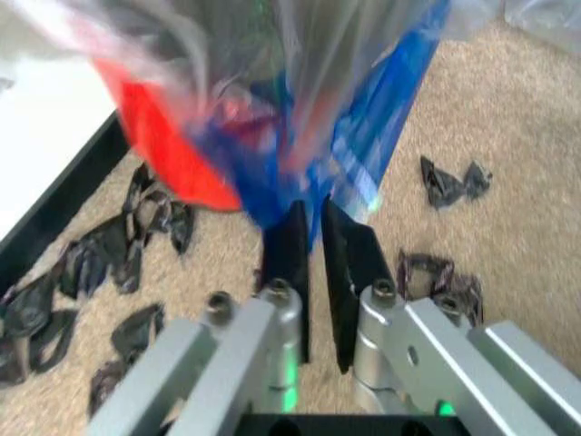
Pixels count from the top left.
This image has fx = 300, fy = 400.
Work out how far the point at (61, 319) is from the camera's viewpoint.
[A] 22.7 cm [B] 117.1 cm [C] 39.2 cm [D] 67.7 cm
[C] 39.2 cm
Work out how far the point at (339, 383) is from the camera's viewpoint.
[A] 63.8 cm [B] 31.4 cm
[B] 31.4 cm
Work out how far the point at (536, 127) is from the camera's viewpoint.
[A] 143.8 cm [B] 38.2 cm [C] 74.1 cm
[B] 38.2 cm
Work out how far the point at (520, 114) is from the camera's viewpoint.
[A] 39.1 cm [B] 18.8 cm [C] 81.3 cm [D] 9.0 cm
[A] 39.1 cm
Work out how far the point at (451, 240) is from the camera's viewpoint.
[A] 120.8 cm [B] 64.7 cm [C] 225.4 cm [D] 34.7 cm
[D] 34.7 cm
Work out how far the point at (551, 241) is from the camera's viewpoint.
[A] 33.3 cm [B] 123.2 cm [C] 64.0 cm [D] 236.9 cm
[A] 33.3 cm
